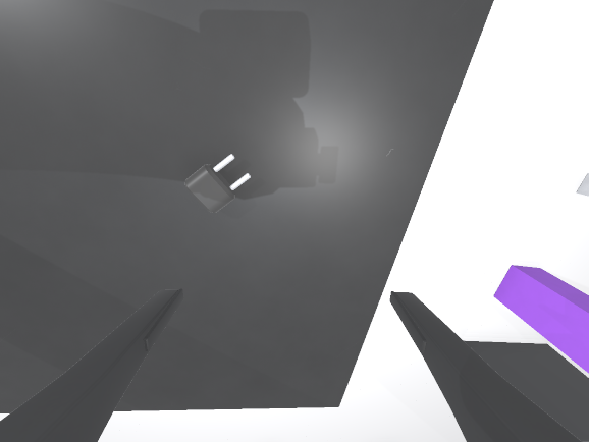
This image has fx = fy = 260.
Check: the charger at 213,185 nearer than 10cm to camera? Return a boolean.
False
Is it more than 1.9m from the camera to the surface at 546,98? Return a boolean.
False
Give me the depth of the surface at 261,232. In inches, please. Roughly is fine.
About 9in
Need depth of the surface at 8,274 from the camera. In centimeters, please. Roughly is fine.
About 22cm
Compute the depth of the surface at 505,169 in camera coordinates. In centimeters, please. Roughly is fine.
About 102cm
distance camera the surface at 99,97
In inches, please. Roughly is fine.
About 7in
